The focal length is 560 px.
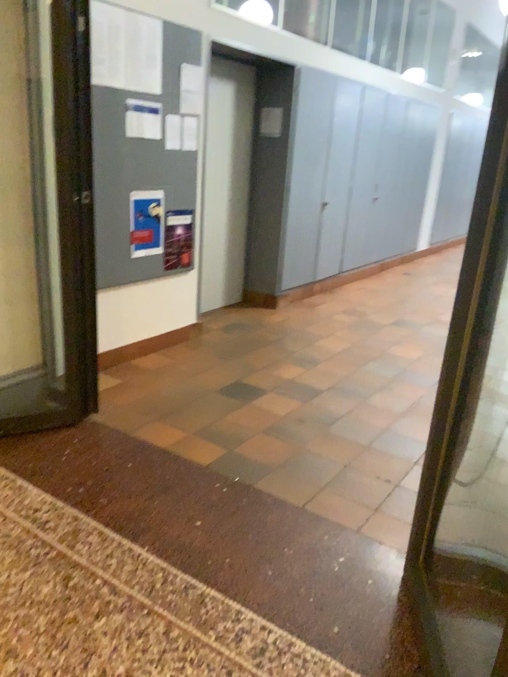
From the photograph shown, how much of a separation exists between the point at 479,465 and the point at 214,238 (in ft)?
9.91

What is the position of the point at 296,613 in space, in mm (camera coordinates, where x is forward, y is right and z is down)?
(1827, 141, 918)

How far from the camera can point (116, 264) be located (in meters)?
3.63

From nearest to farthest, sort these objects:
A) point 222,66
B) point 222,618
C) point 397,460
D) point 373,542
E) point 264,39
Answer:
point 222,618 → point 373,542 → point 397,460 → point 264,39 → point 222,66

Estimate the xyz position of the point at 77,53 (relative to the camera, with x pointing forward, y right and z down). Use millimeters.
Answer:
(2473, -775, -1224)

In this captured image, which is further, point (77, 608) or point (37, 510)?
point (37, 510)

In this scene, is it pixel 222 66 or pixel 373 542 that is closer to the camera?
pixel 373 542

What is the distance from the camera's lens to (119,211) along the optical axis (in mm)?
3518

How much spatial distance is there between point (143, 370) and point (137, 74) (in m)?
1.83

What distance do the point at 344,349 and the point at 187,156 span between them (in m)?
1.84

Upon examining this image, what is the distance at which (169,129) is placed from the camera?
372 centimetres

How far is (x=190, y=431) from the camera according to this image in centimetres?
298

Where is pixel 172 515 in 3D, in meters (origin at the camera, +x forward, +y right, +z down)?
(2.28, -0.33, 0.75)

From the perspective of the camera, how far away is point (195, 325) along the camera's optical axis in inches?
183

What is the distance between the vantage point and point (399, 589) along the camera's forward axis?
1900mm

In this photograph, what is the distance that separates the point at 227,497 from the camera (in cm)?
242

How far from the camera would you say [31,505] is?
2.27 meters

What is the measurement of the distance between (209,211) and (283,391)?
2.00 m

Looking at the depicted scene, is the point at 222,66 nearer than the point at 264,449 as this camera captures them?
No

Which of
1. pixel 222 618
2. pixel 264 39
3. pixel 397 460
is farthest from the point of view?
pixel 264 39

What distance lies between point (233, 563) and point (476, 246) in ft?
4.47

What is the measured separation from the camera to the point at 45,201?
272 cm

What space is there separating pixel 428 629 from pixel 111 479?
1.43 metres
